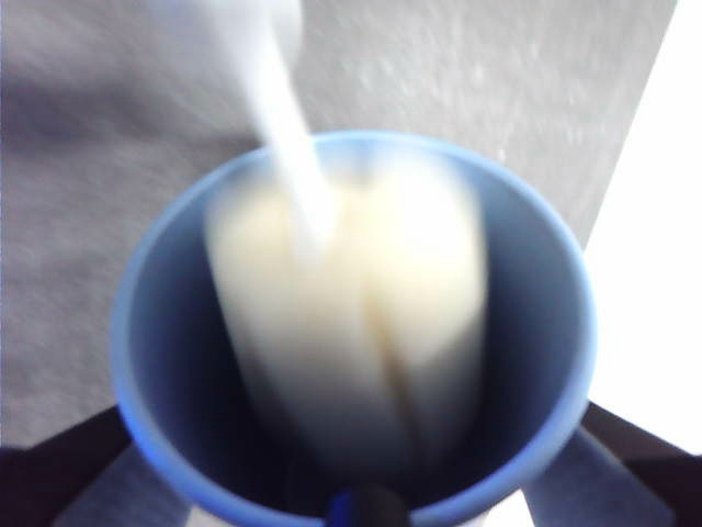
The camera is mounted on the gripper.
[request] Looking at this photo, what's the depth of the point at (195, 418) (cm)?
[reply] 8.9
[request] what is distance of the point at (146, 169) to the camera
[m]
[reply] 0.154
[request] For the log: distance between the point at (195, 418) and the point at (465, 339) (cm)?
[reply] 5.1
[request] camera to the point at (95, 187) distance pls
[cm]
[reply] 14.4
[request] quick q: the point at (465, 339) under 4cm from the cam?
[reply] no
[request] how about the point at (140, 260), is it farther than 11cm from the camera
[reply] no
